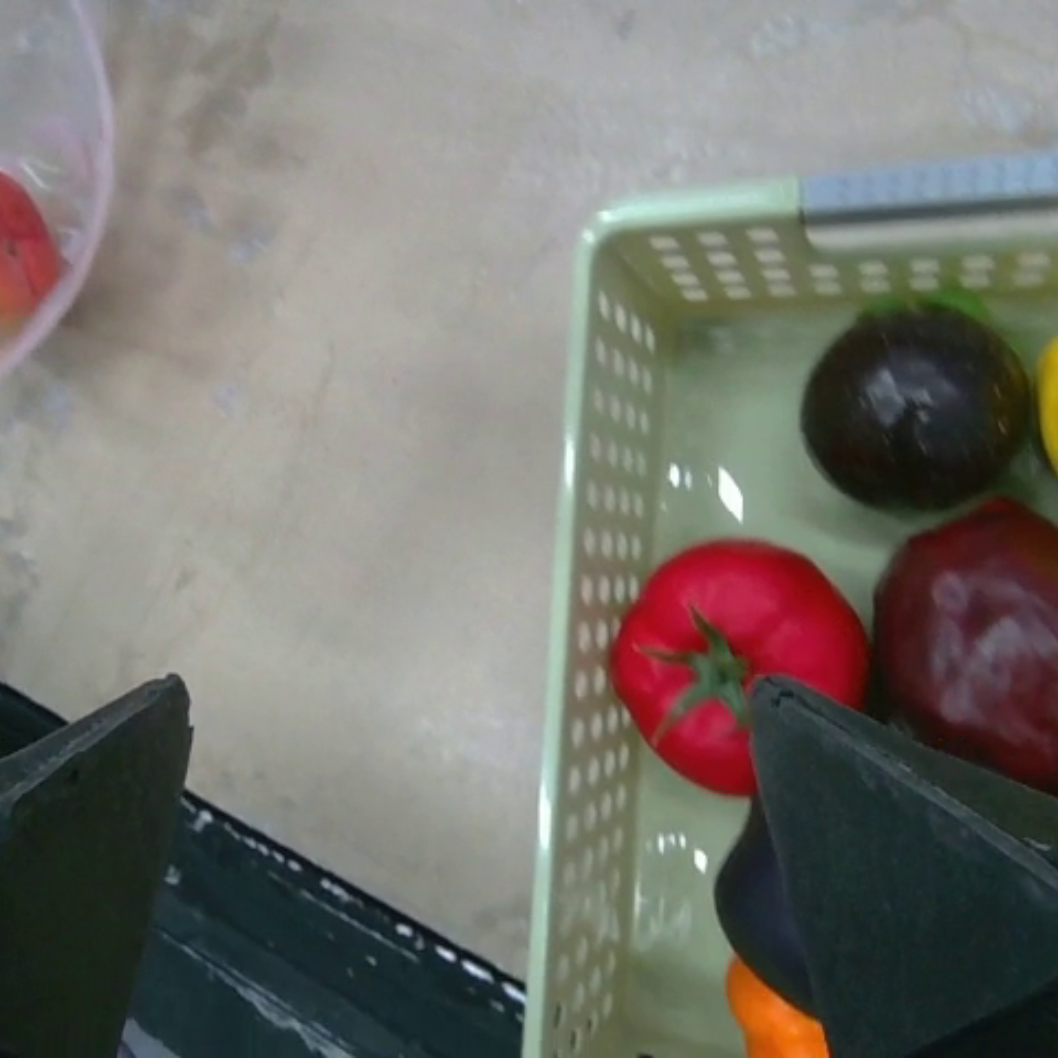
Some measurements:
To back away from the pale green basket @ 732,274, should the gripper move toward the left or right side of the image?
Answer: left
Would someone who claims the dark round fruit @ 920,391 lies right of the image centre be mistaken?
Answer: no
